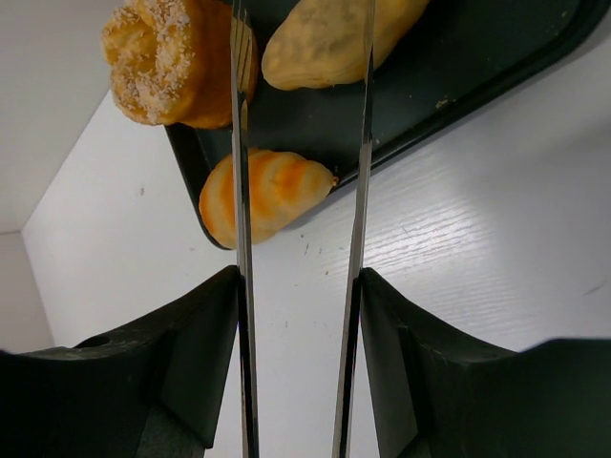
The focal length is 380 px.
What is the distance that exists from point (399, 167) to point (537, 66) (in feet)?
0.323

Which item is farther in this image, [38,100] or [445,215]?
[38,100]

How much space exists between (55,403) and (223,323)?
73 millimetres

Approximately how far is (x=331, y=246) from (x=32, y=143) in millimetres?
505

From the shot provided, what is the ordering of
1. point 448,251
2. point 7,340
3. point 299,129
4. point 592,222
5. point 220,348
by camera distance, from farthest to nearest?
point 7,340 → point 299,129 → point 448,251 → point 592,222 → point 220,348

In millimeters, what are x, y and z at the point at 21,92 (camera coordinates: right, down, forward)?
(-343, -157, 434)

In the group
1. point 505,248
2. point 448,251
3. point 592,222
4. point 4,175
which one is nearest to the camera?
point 592,222

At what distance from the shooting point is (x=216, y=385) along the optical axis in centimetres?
11.3

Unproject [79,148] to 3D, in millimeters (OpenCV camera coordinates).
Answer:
(-365, -121, 577)

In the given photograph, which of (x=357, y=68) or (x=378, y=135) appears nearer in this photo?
(x=357, y=68)

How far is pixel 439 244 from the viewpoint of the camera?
24.6 centimetres

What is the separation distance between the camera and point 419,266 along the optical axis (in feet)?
0.842

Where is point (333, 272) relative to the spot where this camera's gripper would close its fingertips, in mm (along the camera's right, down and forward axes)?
(22, 18, 155)

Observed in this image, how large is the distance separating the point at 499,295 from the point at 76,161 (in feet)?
2.070

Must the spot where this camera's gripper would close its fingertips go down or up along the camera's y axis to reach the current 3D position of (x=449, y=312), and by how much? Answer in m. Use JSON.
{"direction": "down", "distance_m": 0.038}

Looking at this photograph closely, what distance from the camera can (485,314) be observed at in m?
0.234

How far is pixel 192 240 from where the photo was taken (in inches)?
16.71

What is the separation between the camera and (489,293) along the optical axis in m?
0.230

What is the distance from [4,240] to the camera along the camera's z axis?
82.7 centimetres

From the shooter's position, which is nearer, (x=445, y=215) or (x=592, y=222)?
(x=592, y=222)

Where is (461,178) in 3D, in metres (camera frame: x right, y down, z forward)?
(0.091, -0.029, 0.231)

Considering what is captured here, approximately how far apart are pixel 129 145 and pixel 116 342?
472 millimetres

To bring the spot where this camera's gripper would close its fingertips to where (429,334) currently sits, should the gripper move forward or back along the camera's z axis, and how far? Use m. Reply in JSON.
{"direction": "back", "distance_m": 0.068}

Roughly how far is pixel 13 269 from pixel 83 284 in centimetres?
30.9

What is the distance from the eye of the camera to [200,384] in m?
0.098

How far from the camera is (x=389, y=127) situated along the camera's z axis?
0.254 metres

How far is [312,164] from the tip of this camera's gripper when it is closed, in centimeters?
12.0
